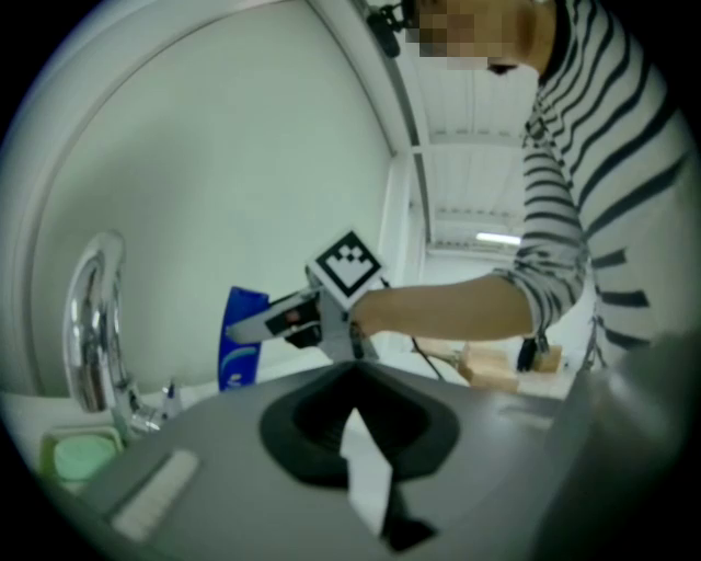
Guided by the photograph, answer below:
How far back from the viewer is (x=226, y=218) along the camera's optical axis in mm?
334

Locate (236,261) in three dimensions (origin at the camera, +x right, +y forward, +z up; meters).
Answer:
(-0.297, 0.375, 0.048)

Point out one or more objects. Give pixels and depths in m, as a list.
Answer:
- tube (240, 366): 0.168 m

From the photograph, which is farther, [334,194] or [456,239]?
[456,239]

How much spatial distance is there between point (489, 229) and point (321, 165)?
10.212 ft

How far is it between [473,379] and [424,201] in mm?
2396

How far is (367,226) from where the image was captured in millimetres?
1066

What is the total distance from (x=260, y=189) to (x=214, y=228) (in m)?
0.174

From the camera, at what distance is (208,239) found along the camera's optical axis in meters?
0.305

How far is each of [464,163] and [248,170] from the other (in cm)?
225.9

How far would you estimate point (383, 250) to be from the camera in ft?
4.248

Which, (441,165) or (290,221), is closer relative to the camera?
(290,221)

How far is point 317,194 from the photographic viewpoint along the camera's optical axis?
0.610m

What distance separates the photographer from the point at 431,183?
1807 mm

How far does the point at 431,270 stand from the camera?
11.696ft

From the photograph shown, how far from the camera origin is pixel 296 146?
18.55 inches

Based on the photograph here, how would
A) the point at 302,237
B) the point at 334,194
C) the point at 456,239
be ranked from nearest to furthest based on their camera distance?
the point at 302,237 → the point at 334,194 → the point at 456,239

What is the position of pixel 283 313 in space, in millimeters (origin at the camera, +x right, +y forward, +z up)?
(-69, 160, -35)
